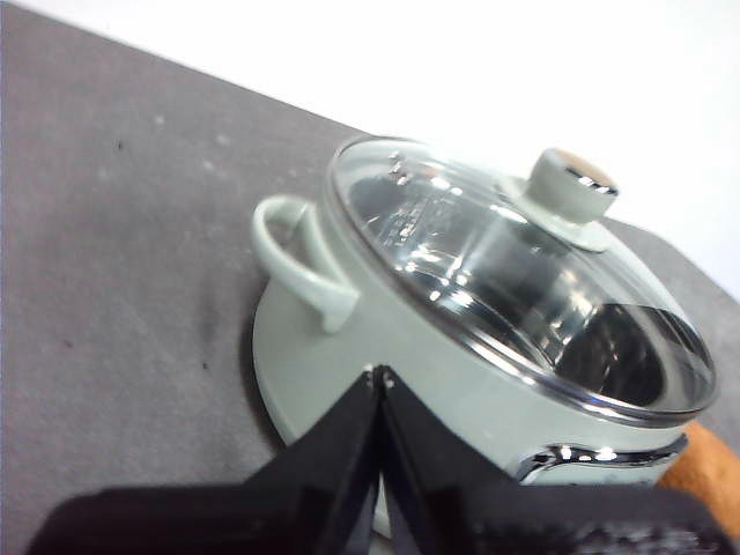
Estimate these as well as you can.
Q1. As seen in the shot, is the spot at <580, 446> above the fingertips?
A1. No.

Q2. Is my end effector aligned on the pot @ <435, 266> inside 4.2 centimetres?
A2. No.

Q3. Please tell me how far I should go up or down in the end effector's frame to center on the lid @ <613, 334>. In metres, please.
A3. down by 0.086

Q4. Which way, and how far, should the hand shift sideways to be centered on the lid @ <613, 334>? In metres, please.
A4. right by 0.156

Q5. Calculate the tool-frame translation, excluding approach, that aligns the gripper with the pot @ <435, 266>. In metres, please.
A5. right by 0.042; down by 0.056

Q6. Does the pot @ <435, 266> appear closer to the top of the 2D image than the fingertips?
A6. Yes.

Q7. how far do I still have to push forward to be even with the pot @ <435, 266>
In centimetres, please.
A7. 25.1

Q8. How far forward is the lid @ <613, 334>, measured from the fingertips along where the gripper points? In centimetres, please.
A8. 20.1

